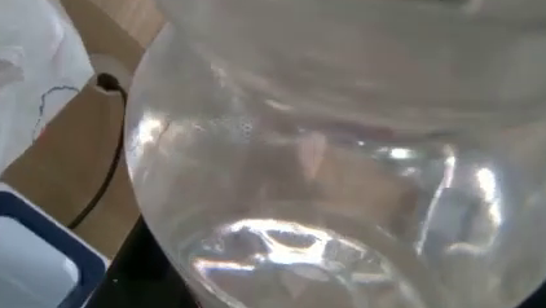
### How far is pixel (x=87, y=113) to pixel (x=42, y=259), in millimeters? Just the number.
197

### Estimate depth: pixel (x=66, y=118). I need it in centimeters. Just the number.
41.1

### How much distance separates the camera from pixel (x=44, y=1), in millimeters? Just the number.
299

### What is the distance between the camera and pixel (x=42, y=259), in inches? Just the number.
10.8

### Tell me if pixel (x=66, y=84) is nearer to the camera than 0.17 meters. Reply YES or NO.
NO.

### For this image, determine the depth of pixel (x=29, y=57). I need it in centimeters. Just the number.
29.5

